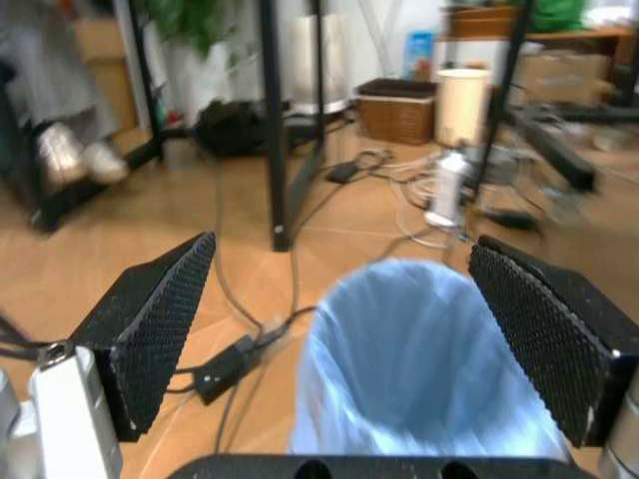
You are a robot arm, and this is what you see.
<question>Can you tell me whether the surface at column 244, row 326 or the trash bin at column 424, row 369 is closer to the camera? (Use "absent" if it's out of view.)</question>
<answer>The trash bin at column 424, row 369.</answer>
